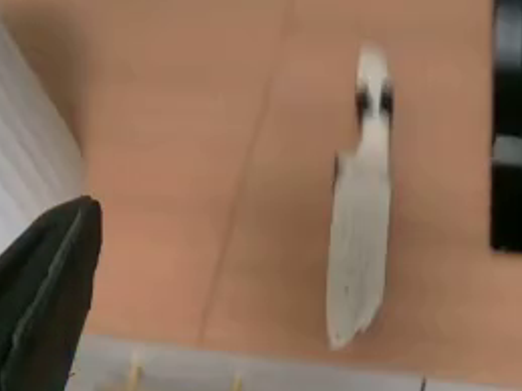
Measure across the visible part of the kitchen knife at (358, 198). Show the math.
Real size ≈ 4.0 cm
Endpoints: (334, 197), (392, 201)
Apparent size = √((392 - 334)² + (201 - 197)²) = 58 px
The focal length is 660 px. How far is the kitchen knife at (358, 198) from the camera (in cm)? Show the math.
Depth = focal length × real size / apparent size = 660 × 4.0 / 58 = 45.5 cm
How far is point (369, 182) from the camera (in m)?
0.46
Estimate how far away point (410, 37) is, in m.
0.54
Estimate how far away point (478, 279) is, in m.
0.42
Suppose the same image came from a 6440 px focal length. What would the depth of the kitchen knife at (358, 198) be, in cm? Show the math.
Depth = focal length × real size / apparent size = 6440 × 4.0 / 58 = 444.1 cm
